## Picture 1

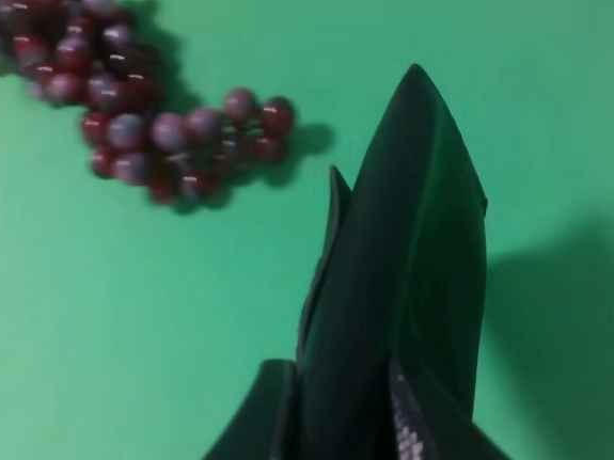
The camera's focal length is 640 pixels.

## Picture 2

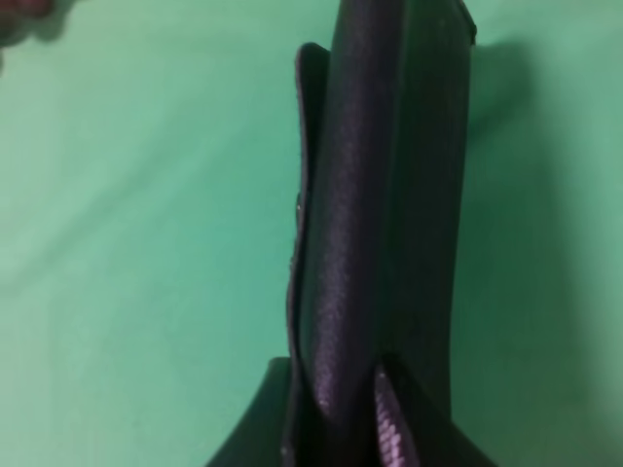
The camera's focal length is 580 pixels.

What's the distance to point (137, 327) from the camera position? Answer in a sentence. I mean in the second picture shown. It's about 8.5 in away.
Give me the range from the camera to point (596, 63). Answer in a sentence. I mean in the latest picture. Its depth is about 7.8 in.
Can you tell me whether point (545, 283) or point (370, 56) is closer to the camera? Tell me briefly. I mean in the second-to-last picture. Closer: point (545, 283)
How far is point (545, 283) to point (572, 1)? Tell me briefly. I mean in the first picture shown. approx 5.5 in
